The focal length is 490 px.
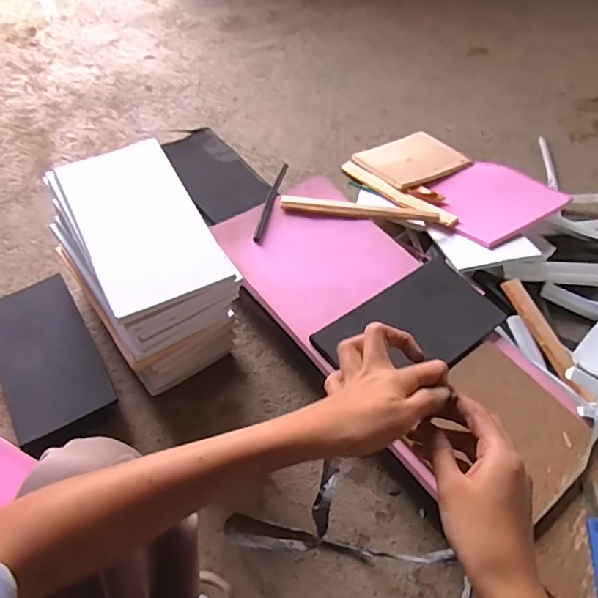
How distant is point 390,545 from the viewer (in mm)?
678

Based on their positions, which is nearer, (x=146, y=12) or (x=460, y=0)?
(x=146, y=12)

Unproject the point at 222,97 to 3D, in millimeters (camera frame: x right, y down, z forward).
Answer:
(-200, -497, 1251)

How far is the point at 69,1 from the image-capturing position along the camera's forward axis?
4.850ft

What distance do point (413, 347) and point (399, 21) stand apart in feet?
4.703

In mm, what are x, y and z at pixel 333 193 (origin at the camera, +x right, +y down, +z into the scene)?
(58, -197, 974)

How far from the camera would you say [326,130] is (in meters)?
1.188

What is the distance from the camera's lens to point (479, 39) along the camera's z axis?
4.852 feet

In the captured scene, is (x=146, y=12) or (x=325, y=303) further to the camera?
(x=146, y=12)

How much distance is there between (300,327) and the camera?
0.748 metres

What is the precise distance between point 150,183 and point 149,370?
0.274 meters

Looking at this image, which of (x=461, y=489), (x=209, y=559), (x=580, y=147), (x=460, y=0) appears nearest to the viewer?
(x=461, y=489)

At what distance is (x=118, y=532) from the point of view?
287 millimetres

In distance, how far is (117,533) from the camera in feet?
0.942

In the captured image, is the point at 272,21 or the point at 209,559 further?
the point at 272,21

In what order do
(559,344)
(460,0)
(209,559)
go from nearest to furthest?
1. (209,559)
2. (559,344)
3. (460,0)

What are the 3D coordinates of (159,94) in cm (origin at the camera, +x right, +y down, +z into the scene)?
(-35.9, -51.1, 124.3)

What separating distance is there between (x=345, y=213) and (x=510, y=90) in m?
0.679

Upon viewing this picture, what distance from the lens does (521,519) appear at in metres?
0.299

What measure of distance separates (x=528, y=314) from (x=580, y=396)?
14.5 centimetres

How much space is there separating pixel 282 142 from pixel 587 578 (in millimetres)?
955

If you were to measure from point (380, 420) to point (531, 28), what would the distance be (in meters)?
1.568

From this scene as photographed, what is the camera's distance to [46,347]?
0.765m
